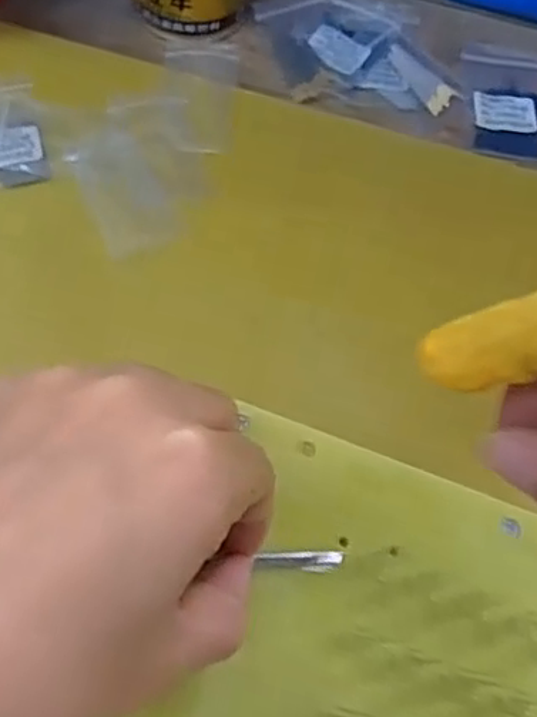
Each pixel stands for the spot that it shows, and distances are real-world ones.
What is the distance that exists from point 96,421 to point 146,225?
18.6cm

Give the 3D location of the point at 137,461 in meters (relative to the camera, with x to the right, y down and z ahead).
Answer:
(-0.029, 0.021, 0.172)

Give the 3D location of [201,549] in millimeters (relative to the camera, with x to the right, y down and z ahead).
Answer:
(-16, 40, 179)

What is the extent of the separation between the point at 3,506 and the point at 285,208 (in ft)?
0.742

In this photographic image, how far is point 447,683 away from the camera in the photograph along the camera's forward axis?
10.18 inches

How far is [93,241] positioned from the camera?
341 millimetres

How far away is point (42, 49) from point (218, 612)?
0.961 ft

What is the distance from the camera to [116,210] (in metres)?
0.347

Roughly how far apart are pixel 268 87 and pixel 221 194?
0.239ft

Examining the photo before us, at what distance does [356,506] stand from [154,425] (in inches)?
4.42

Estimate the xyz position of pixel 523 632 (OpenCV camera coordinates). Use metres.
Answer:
(0.073, 0.080, 0.269)

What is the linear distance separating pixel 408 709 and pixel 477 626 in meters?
0.033

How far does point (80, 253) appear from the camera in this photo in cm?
33.9

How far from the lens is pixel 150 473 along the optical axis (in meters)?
0.172

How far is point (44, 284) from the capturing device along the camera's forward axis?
331 millimetres

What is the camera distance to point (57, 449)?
6.86 inches

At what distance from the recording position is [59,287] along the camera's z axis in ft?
1.090

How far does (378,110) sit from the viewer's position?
394 mm
